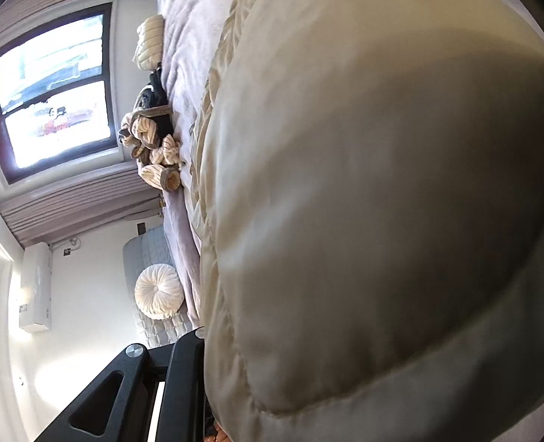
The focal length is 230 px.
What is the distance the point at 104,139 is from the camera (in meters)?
1.418

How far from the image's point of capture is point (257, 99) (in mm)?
74

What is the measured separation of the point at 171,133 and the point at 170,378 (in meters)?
0.908

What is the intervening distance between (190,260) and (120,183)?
120.2 cm

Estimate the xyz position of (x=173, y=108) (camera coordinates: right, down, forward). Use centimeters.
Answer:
(-35.3, -41.2, 72.0)

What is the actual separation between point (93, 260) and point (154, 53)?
64.99 inches

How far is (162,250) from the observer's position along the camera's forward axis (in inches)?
59.63

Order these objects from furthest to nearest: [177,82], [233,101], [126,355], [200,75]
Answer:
1. [177,82]
2. [200,75]
3. [233,101]
4. [126,355]

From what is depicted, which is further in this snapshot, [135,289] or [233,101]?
[135,289]

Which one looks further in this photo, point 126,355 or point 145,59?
point 145,59

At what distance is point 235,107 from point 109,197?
1.973 m

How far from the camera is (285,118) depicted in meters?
0.063

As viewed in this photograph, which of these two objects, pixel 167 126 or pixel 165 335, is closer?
pixel 167 126

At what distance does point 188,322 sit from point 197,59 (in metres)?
1.301

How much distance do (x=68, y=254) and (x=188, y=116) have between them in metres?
1.843

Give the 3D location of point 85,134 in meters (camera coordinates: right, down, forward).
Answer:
(-1.506, -0.738, 1.340)

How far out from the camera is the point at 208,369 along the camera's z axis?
6.1 centimetres

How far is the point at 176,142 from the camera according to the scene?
0.735 meters

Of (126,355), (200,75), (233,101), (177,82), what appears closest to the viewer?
(126,355)

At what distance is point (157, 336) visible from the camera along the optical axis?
117.9 cm

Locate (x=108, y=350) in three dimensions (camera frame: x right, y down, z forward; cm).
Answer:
(-120.1, 93.8, 119.5)

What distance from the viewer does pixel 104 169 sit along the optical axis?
140.6cm

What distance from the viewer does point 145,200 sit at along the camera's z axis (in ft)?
5.976
